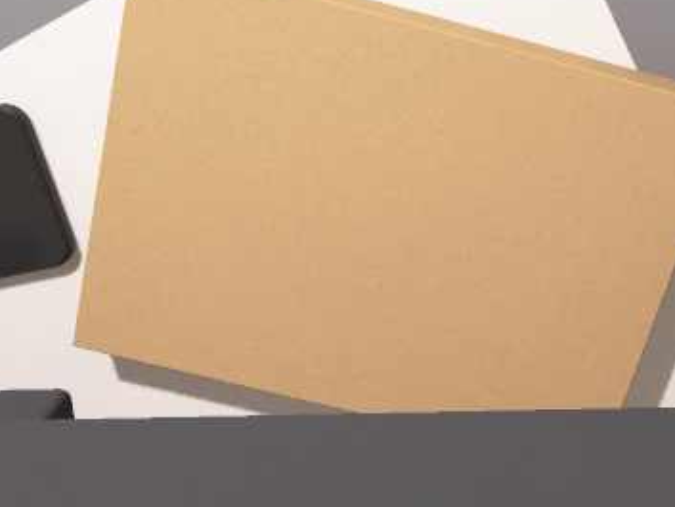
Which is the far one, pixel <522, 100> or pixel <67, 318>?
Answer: pixel <67, 318>
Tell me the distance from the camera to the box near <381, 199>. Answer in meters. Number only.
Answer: 0.381
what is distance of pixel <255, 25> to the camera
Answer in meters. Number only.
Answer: 0.359
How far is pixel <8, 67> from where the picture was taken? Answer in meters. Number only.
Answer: 0.409
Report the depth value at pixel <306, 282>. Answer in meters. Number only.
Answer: 0.399
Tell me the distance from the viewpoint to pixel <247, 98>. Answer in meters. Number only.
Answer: 0.371
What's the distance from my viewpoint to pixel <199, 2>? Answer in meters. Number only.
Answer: 0.358
